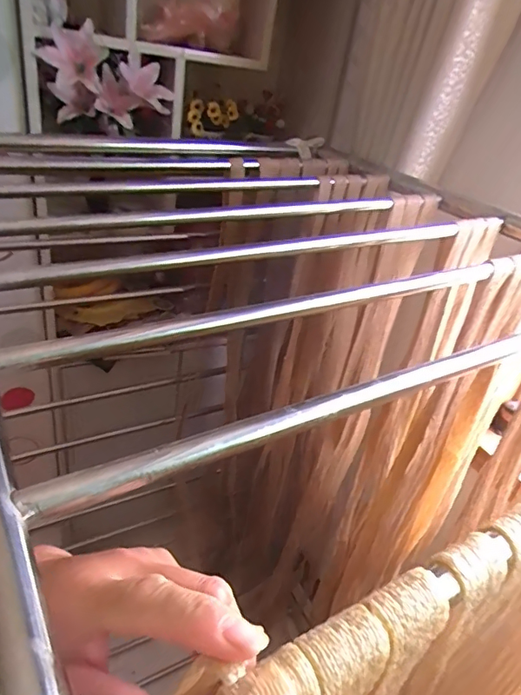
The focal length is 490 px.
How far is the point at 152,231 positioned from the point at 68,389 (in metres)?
0.588

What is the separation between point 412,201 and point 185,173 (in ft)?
1.307

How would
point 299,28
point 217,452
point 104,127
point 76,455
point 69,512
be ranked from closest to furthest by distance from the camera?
point 69,512
point 217,452
point 104,127
point 76,455
point 299,28

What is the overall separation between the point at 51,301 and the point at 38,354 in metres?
0.689

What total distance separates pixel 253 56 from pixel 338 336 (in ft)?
2.118

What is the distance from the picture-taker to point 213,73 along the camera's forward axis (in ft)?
3.803

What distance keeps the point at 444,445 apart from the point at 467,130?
597 mm

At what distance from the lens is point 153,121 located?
1100 mm

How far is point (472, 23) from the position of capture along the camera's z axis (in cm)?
79.6

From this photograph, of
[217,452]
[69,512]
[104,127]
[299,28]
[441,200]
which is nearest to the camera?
[69,512]

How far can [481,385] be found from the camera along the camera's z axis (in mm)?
721

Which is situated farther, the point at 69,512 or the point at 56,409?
the point at 56,409

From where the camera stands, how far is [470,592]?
21.8cm

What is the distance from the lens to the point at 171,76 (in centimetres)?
104.4

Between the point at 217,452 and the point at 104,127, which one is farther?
the point at 104,127

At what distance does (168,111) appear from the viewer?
1.070m

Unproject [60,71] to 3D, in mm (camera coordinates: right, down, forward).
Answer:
(-400, -551, 979)

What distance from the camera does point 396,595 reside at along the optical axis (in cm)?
20.7

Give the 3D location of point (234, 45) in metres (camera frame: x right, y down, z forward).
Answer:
(-0.060, -0.711, 1.155)

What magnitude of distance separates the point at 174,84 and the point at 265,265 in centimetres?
44.7

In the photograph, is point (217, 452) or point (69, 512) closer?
point (69, 512)

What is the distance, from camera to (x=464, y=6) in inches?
30.85

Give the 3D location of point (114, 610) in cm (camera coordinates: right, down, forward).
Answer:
(-5.8, 10.4, 19.4)
